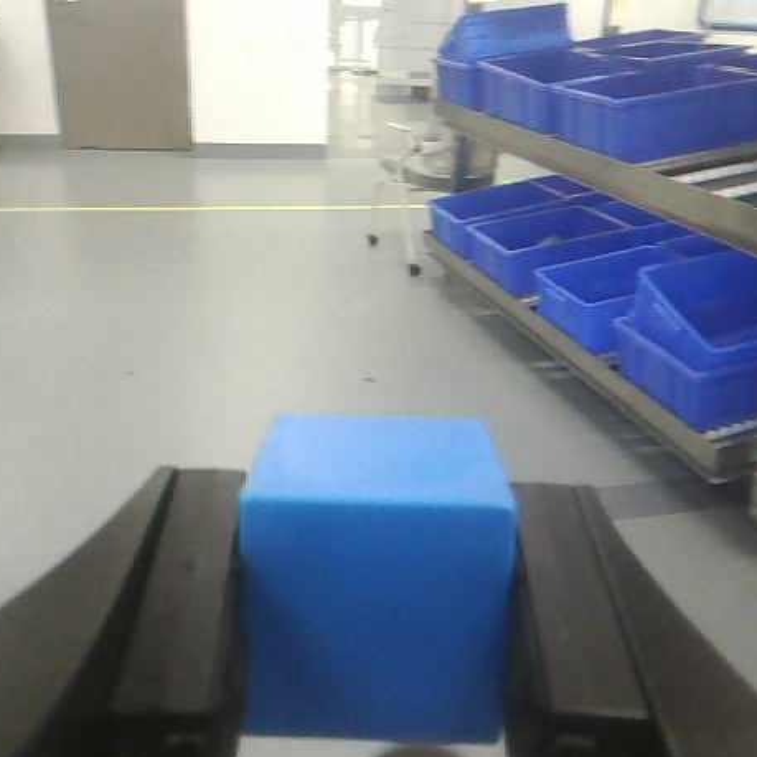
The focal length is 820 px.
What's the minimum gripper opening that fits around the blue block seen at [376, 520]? 0.032m
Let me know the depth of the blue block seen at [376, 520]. 0.096m
